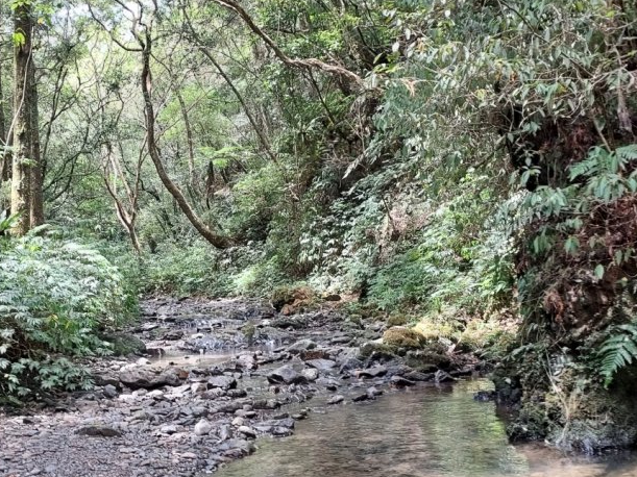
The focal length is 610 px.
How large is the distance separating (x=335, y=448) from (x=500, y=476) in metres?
1.67

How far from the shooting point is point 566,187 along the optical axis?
609cm

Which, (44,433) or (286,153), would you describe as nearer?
(44,433)

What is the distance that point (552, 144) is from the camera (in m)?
6.83

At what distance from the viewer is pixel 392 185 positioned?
16.5 meters

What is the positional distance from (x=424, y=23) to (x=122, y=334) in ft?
25.0

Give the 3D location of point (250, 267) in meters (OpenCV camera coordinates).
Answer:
(-2.38, 1.02, 20.88)

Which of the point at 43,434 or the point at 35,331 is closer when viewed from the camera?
the point at 43,434

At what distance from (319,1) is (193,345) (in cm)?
1036

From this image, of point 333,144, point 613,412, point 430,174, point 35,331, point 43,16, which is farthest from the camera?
point 333,144

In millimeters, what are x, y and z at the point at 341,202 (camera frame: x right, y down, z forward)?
(598, -981, 17668)

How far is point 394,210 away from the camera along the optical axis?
1524 centimetres

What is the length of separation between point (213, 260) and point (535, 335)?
1821 cm

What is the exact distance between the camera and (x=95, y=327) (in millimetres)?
10401

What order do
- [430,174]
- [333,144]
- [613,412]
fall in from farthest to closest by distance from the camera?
[333,144] > [430,174] > [613,412]

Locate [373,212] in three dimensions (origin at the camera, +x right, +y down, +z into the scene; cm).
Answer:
(137, -62, 1609)

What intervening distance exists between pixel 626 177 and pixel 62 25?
2254 centimetres

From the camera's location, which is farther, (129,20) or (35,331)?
(129,20)

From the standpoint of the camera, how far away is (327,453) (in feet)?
19.5

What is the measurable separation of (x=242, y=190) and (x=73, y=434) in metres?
16.8

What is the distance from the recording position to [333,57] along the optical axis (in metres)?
15.0

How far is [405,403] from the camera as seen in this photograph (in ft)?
25.5

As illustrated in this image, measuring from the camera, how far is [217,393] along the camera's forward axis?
824 centimetres
